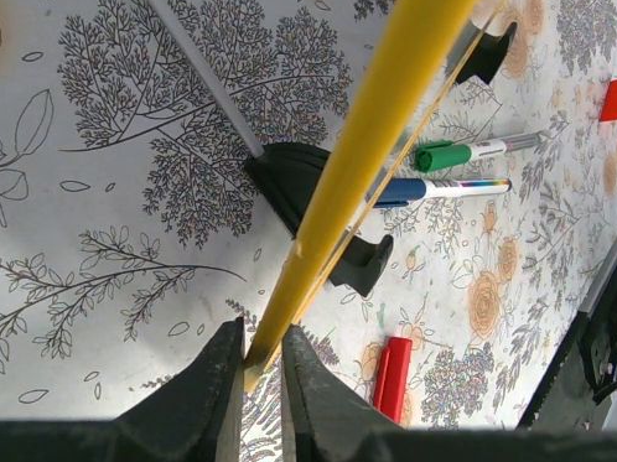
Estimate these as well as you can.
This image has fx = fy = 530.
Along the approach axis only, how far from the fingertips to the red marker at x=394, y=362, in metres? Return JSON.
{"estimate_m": 0.053}

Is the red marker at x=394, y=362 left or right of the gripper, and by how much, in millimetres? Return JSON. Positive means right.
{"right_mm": 65}

